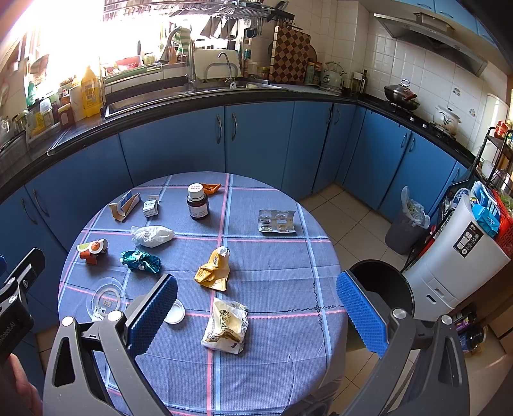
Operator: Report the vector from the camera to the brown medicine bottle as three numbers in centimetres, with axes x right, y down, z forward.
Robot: -11.3, -2.4, 37.4
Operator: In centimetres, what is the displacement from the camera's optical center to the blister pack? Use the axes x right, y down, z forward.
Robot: 4.4, 0.7, 40.4
